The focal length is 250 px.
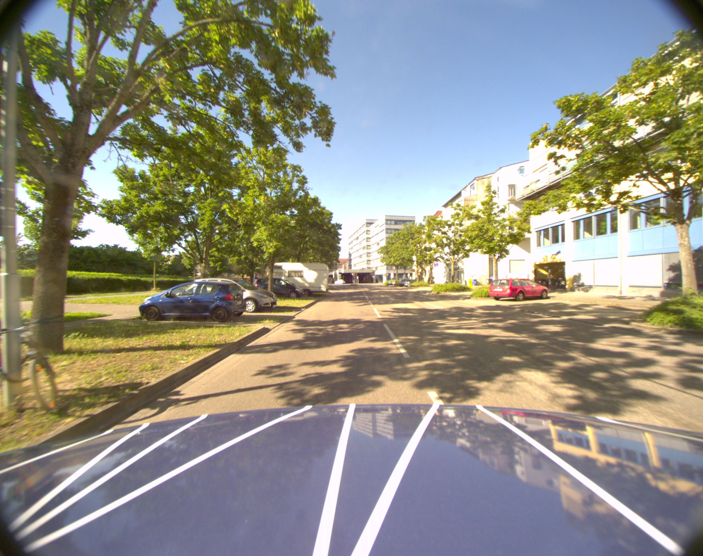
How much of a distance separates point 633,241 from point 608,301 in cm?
523

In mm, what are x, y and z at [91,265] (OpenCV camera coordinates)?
(-44829, -2541, 42406)

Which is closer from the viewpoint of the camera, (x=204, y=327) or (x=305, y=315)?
(x=204, y=327)

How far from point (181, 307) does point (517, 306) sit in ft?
52.9

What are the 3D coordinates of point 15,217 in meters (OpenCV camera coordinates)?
(-18.25, -3.42, 13.36)

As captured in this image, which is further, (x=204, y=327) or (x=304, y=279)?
(x=304, y=279)

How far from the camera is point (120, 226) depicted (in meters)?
15.4

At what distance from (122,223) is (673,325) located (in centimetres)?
2520

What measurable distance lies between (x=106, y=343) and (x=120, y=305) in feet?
27.7

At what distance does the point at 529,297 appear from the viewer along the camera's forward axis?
50.9ft

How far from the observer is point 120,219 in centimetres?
1583

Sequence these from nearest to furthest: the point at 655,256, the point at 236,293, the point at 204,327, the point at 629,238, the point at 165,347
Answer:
the point at 165,347
the point at 204,327
the point at 236,293
the point at 655,256
the point at 629,238

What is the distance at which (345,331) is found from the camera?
7996 millimetres

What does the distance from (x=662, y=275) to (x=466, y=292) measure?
43.9ft

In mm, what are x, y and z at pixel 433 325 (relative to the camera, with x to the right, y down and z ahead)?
(2810, 1574, 8617)

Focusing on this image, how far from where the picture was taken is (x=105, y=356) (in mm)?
5094

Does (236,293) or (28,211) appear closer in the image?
(236,293)

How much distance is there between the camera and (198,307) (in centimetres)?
866

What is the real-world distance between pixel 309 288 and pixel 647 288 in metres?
22.7

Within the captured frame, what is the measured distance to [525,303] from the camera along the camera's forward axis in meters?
15.2

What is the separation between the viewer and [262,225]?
15.3m

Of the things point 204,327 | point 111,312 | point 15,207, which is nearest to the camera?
point 204,327

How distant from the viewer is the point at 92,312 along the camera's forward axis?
1006cm
